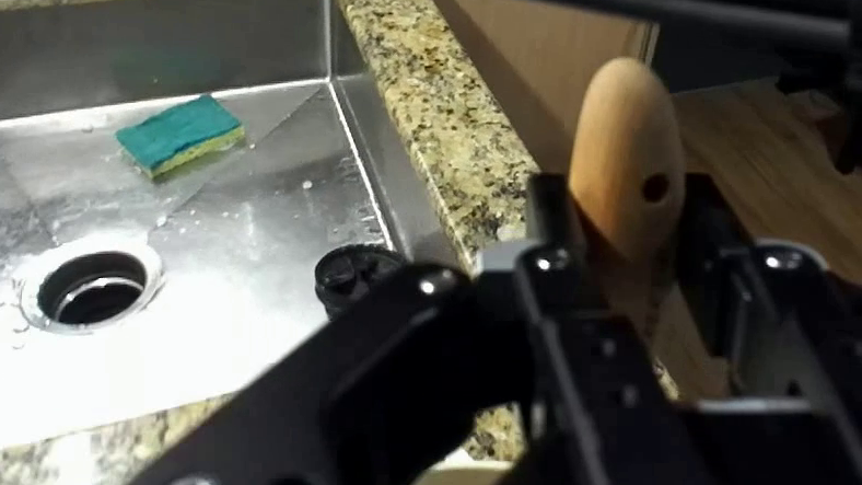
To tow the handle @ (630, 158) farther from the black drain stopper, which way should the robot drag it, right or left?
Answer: right
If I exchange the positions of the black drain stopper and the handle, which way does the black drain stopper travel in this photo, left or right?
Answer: right
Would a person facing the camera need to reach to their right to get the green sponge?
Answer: yes
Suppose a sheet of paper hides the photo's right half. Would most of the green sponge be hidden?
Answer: no
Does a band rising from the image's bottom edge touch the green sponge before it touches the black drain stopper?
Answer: no
